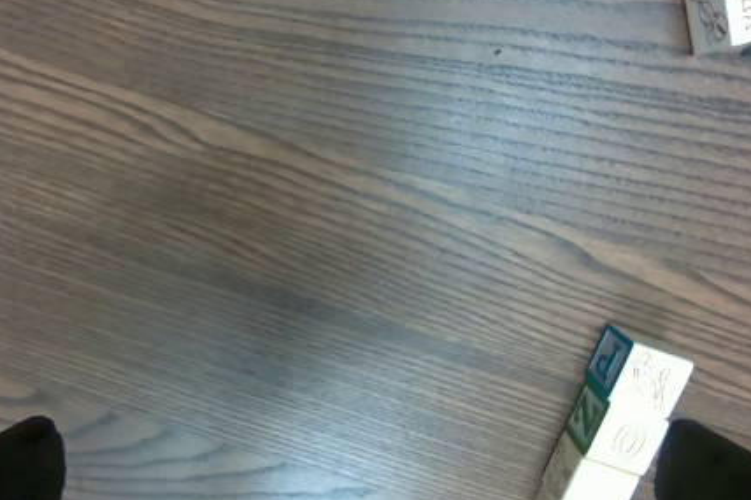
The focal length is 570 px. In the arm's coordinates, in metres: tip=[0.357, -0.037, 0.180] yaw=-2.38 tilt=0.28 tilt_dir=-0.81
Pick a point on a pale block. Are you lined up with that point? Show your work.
Pale block: at (744, 2)
Where the gripper would land: (348, 253)
Error right in the picture ≈ 0.159 m
Error up in the picture ≈ 0.110 m
Picture right, in the arm's axes = (cos(yaw), sin(yaw)) = (cos(-2.38), sin(-2.38)) = (-0.724, -0.690)
Picture up, in the arm's axes = (-sin(yaw), cos(yaw)) = (0.690, -0.724)
Move = error right × picture right + error up × picture up = 0.159 × (-0.724, -0.690) + 0.110 × (0.690, -0.724) = (-0.039, -0.189) m
New position = tip + move = (0.357, -0.037) + (-0.039, -0.189) = (0.318, -0.226) m
Distance to move = √((-0.039)² + (-0.189)²) = 0.193 m
Lined up (within 0.02 m)? 0.193 ≥ 0.02, so no
